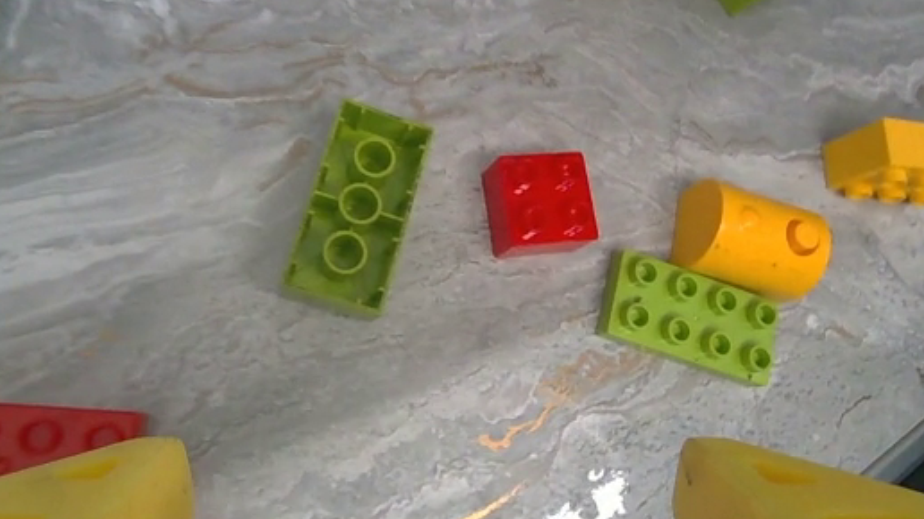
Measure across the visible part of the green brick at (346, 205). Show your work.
True size: about 3.0 cm
Edge pixels: (312, 194), (404, 224)
Size in pixels = sqrt((404 - 312)^2 + (224 - 194)^2) = 97 px
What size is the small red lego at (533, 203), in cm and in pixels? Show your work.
True size: about 3.4 cm
Edge pixels: (488, 210), (589, 195)
Size in pixels = sqrt((589 - 488)^2 + (210 - 195)^2) = 102 px
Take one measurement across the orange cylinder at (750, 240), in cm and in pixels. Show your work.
True size: about 3.2 cm
Edge pixels: (736, 284), (764, 197)
Size in pixels = sqrt((764 - 736)^2 + (284 - 197)^2) = 91 px
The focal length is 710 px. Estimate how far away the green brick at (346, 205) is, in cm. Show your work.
Distance = focal length * true size / size in pixels = 710 * 3.0 / 97 = 22.0 cm
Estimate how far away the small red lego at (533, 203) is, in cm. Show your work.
Distance = focal length * true size / size in pixels = 710 * 3.4 / 102 = 23.7 cm
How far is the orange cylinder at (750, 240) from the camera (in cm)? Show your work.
Distance = focal length * true size / size in pixels = 710 * 3.2 / 91 = 25.0 cm
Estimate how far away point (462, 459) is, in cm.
22.5
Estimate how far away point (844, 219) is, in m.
0.284
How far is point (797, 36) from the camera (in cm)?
30.4
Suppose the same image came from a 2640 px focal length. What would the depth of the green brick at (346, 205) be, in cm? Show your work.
Distance = focal length * true size / size in pixels = 2640 * 3.0 / 97 = 81.6 cm
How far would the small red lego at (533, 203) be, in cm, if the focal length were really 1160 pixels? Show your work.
Distance = focal length * true size / size in pixels = 1160 * 3.4 / 102 = 38.7 cm
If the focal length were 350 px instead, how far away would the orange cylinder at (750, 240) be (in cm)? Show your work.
Distance = focal length * true size / size in pixels = 350 * 3.2 / 91 = 12.3 cm
